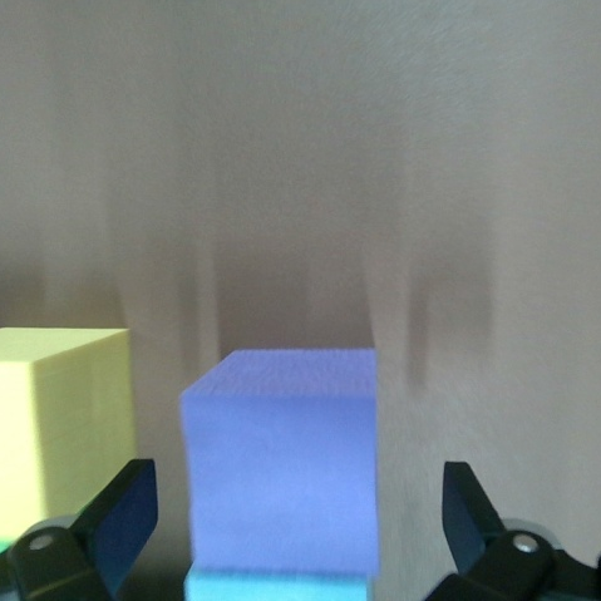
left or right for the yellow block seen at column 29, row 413 Left.
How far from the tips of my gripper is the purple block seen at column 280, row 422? 39 millimetres.
